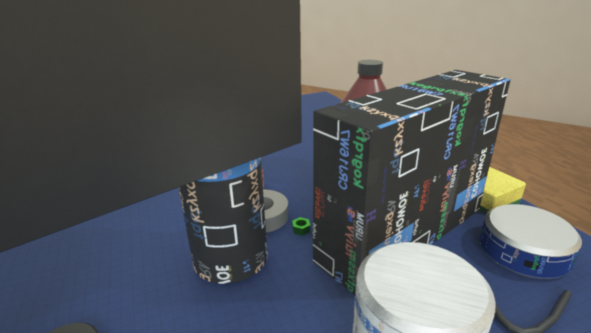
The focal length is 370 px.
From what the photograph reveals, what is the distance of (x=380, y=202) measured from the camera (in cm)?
30.9

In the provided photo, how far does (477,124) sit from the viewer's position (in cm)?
37.6

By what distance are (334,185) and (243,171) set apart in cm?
7.8

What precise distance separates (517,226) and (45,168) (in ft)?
1.312

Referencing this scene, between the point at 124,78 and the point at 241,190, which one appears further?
the point at 241,190

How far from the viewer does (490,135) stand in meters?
0.406

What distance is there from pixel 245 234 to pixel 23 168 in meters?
0.190

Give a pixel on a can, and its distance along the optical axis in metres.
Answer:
(529, 241), 0.355 metres

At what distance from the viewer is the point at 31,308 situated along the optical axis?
338mm

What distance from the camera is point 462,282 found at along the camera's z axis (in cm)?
20.8

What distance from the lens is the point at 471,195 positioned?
0.431 m

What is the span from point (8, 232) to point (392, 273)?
0.201 meters

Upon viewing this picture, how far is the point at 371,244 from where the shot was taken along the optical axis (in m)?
0.324

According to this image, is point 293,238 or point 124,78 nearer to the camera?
point 124,78

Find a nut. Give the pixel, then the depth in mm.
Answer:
(301, 226), 425 mm

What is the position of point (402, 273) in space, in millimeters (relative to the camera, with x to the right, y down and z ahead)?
(61, 61, 215)

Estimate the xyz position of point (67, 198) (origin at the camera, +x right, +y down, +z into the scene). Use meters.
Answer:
(-0.119, 0.017, 0.196)

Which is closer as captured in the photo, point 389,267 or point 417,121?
point 389,267

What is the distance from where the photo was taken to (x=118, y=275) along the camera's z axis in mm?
375

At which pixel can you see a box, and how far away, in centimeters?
[401, 166], 31.1 centimeters

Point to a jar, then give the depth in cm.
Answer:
[226,223], 32.4 cm
